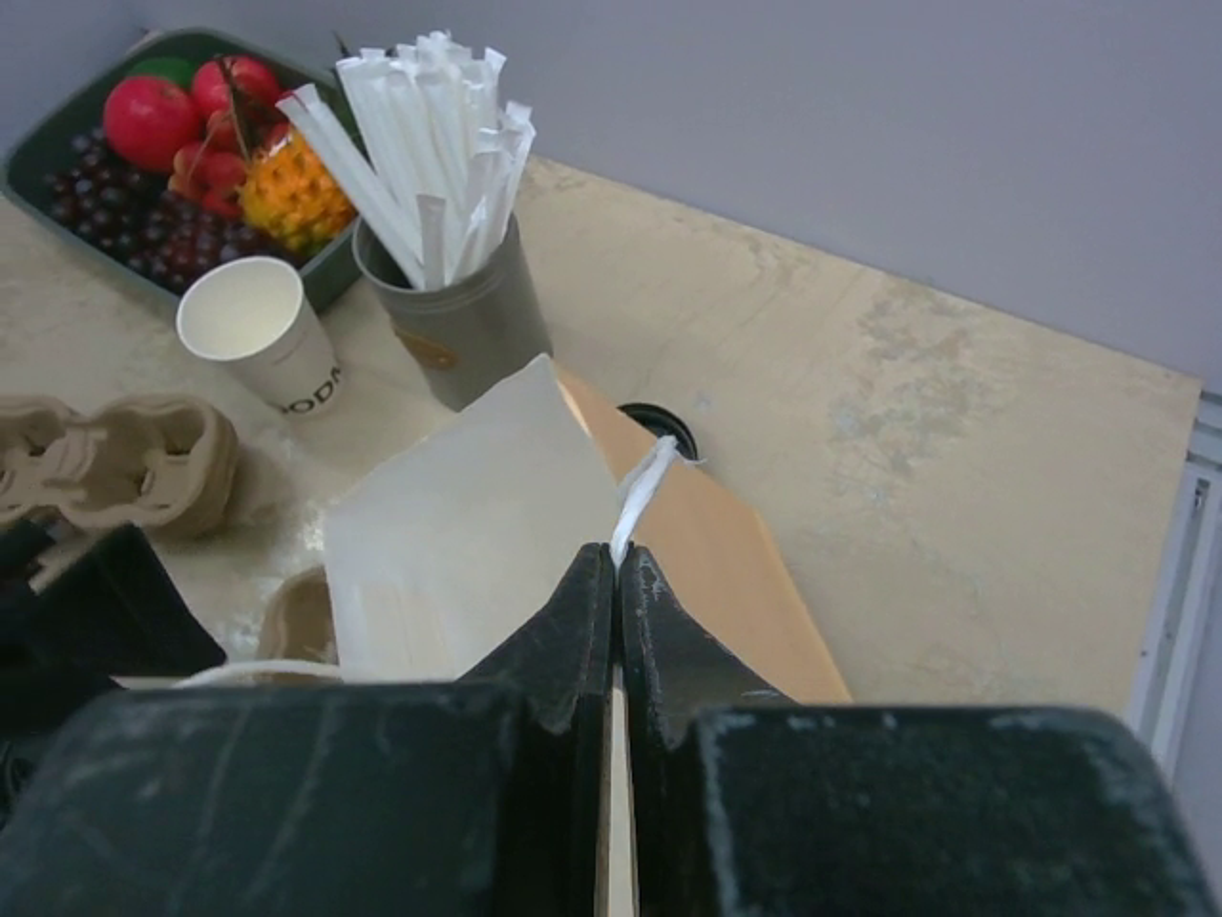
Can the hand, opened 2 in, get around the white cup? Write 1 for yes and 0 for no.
0

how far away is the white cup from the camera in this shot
21.3 in

